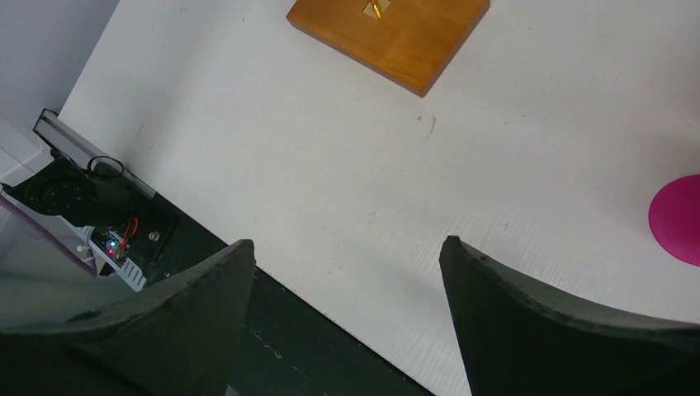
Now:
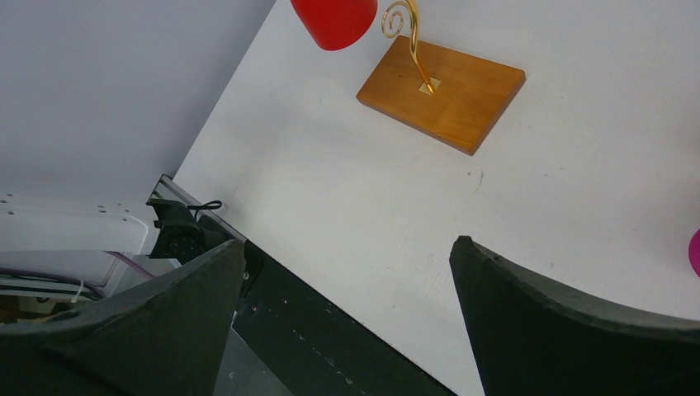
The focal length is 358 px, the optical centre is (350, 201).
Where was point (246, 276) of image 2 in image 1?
[155, 237]
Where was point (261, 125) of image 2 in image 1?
[169, 50]
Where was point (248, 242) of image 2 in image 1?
[157, 195]
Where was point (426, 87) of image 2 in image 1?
[372, 8]
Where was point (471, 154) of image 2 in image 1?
[423, 95]
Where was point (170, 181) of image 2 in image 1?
[55, 117]
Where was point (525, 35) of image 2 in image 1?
out of view
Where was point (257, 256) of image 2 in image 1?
[170, 214]
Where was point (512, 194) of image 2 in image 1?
[466, 144]
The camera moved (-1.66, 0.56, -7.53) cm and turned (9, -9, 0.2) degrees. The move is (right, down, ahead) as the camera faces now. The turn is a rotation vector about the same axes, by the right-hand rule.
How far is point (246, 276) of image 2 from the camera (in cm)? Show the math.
Same point in image 1: (155, 237)
Lens distortion: small
Without the rotation = (155, 237) rotated by (-9, 9, -0.2) degrees = (219, 291)
Shift in x = 219 - 246 = -27 px
Pixels from centre = 219 - 350 = -131 px
Depth = (focal length · move right - pixels from centre · move ahead) / shift = (358 · (-1.66) - (-131) · (-7.53)) / (-27) = (-594.28 - 986.43) / (-27) = -1580.71 / (-27) = 58.5 cm
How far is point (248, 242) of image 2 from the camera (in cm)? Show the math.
Same point in image 1: (157, 195)
Lens distortion: small
Without the rotation = (157, 195) rotated by (-9, 9, -0.2) degrees = (223, 251)
Shift in x = 223 - 248 = -25 px
Pixels from centre = 223 - 350 = -127 px
Depth = (focal length · move right - pixels from centre · move ahead) / shift = (358 · (-1.66) - (-127) · (-7.53)) / (-25) = (-594.28 - 956.31) / (-25) = -1550.59 / (-25) = 62.0 cm
